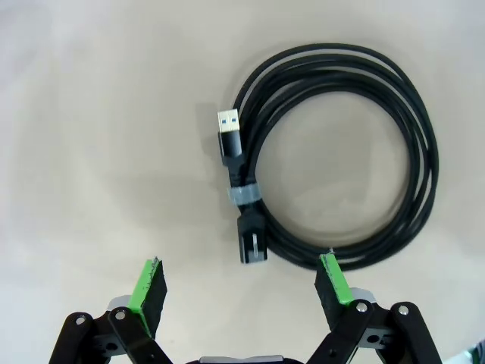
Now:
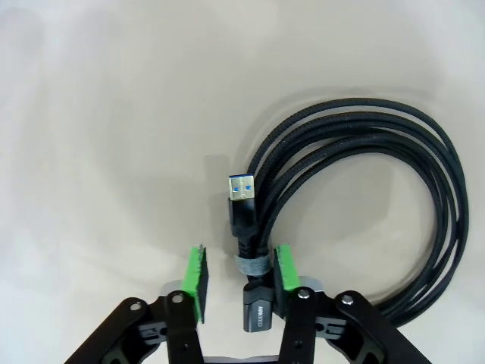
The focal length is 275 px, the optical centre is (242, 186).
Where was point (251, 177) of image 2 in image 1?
[236, 111]
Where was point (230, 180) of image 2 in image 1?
[218, 114]
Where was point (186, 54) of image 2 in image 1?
[177, 25]
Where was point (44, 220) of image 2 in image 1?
[48, 182]
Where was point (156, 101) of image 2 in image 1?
[153, 63]
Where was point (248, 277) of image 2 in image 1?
[240, 208]
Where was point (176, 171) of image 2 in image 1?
[171, 119]
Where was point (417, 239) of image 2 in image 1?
[393, 173]
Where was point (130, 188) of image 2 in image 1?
[131, 139]
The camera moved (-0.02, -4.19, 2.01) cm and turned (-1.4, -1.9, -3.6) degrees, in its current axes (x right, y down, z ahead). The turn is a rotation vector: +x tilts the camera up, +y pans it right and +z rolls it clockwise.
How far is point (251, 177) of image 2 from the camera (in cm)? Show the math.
Match in image 1: (236, 111)
Lens distortion: small
Without the rotation = (236, 111) rotated by (1.4, 1.9, 3.6) degrees = (250, 104)
Shift in y = 104 - 177 = -73 px
Pixels from centre = 104 - 186 = -82 px
Depth = (focal length * move down - pixels from centre * move ahead) / shift = (275 * (-4.19) - (-82) * 2.01) / (-73) = (-1152.25 - (-164.82)) / (-73) = -987.43 / (-73) = 13.5 cm
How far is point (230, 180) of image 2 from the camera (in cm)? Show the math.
Match in image 1: (218, 114)
Lens distortion: small
Without the rotation = (218, 114) rotated by (1.4, 1.9, 3.6) degrees = (232, 106)
Shift in y = 106 - 180 = -74 px
Pixels from centre = 106 - 186 = -80 px
Depth = (focal length * move down - pixels from centre * move ahead) / shift = (275 * (-4.19) - (-80) * 2.01) / (-74) = (-1152.25 - (-160.8)) / (-74) = -991.45 / (-74) = 13.4 cm
